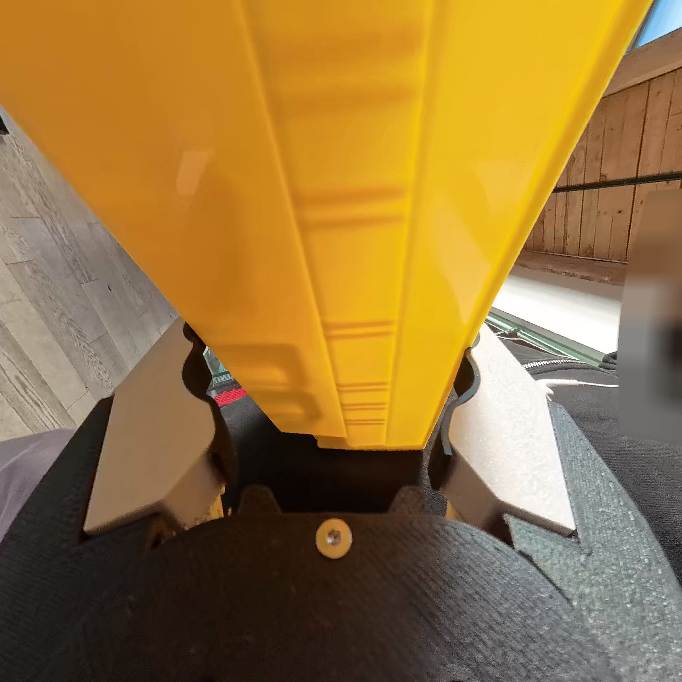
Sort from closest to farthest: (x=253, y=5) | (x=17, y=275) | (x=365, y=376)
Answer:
(x=253, y=5) < (x=365, y=376) < (x=17, y=275)

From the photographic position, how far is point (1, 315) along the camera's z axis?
1.103m

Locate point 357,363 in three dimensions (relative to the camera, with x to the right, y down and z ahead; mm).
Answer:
(6, 8, 111)

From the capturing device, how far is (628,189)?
2.090 meters

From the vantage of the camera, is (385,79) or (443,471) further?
(443,471)

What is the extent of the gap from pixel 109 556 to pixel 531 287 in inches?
112.31

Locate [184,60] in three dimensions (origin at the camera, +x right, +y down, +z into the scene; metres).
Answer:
(-0.025, -0.044, 0.046)

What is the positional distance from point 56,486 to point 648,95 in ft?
10.020

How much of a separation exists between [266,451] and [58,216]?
2.070 m

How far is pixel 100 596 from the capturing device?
47mm

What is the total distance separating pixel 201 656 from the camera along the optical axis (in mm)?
39

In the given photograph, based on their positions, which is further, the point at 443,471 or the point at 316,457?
the point at 316,457

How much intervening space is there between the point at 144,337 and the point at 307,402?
7.451 feet

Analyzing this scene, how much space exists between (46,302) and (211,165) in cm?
179.5

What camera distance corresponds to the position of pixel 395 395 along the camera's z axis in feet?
0.419

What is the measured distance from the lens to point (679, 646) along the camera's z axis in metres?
0.044

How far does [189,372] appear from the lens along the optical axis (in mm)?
92

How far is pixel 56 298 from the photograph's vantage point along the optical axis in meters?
1.374

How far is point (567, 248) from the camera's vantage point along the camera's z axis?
2677 millimetres

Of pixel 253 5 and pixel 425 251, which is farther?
pixel 425 251

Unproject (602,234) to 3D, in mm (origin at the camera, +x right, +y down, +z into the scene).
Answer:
(2061, -836, 2354)

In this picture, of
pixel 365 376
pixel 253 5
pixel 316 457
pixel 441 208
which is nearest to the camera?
pixel 253 5

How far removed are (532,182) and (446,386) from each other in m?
0.080
